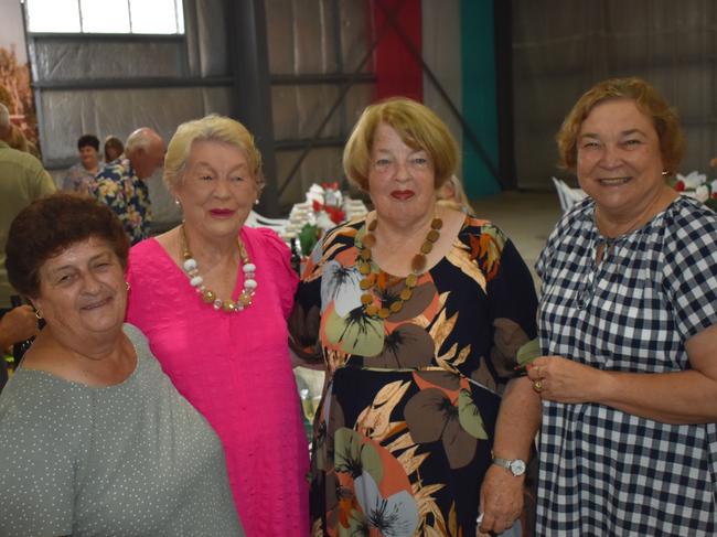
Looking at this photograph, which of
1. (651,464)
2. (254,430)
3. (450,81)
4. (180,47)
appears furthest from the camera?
(450,81)

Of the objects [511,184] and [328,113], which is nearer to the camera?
[328,113]

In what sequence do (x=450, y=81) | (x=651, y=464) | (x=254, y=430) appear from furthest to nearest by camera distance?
1. (x=450, y=81)
2. (x=254, y=430)
3. (x=651, y=464)

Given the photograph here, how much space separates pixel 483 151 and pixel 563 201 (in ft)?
22.0

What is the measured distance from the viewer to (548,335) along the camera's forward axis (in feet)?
6.11

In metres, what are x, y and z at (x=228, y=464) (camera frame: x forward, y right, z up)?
(2.08, -0.35, -0.53)

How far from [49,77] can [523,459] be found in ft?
32.2

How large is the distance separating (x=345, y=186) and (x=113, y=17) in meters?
4.75

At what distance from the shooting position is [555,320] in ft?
6.05

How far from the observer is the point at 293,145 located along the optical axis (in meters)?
12.5

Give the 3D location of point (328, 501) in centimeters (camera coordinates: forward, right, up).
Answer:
(207, -8, -63)

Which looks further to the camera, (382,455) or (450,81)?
(450,81)

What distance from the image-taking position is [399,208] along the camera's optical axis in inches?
79.4

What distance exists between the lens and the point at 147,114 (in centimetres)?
1092

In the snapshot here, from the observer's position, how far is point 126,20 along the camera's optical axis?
10695mm

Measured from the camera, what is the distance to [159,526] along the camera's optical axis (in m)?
1.58

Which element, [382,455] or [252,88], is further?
[252,88]

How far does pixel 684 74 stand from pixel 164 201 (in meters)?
8.55

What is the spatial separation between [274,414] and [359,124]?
835 millimetres

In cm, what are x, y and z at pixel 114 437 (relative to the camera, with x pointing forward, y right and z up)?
(155, -50, -34)

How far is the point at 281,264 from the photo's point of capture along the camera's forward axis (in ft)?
7.66

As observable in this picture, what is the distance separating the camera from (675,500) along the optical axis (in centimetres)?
171

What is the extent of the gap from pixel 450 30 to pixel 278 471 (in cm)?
1325
